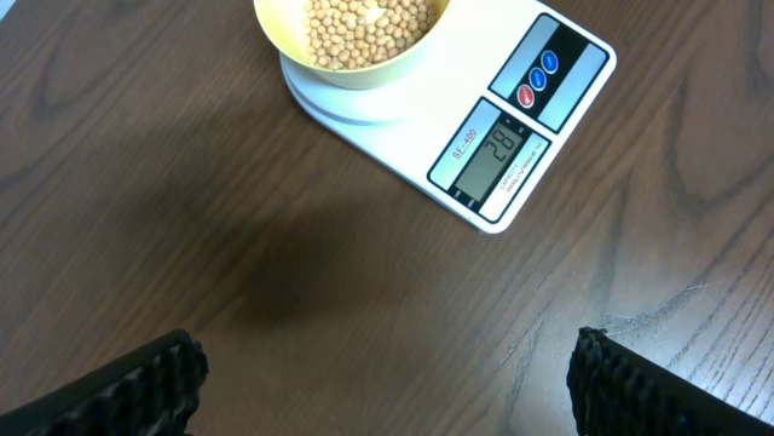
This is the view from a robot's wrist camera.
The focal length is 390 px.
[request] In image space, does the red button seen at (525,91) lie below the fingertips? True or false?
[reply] false
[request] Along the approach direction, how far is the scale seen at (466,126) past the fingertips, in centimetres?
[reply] 18.8 centimetres
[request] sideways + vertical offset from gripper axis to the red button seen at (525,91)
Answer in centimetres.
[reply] right 9.0 centimetres and up 3.3 centimetres
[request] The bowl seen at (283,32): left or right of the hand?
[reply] left
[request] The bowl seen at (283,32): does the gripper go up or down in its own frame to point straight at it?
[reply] up
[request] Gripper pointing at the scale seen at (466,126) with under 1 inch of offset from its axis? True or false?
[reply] false
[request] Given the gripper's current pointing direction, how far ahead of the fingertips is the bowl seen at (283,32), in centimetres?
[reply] 18.8 centimetres
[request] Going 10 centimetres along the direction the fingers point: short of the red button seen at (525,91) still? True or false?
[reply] true
